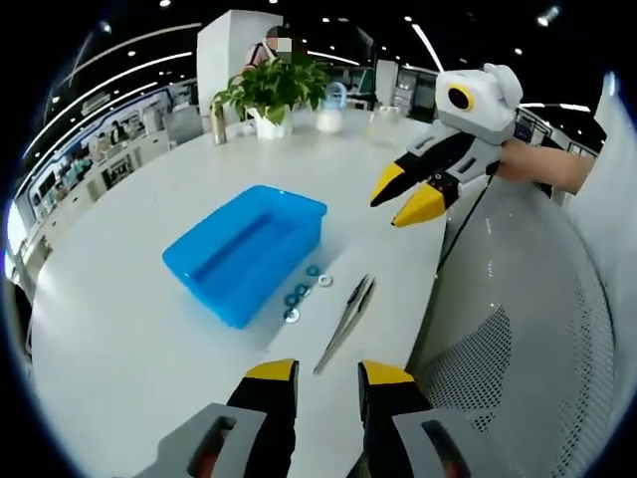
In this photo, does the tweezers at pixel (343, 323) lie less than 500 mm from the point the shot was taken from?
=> yes
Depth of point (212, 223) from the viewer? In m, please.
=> 0.235 m
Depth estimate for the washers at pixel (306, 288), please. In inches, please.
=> 9.1 in
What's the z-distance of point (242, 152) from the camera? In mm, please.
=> 552 mm
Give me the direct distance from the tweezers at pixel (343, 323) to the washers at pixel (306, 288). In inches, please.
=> 2.3 in
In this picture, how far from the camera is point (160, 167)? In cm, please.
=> 54.4 cm
